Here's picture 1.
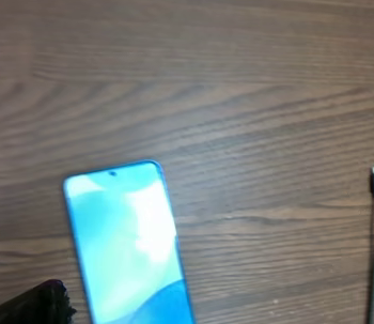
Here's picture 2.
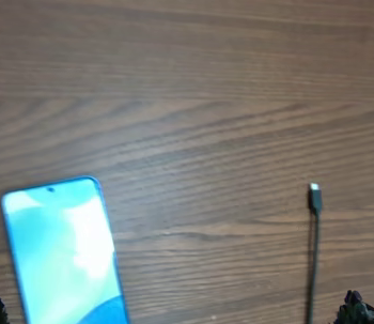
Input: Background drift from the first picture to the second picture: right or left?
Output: left
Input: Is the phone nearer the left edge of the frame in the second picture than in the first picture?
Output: yes
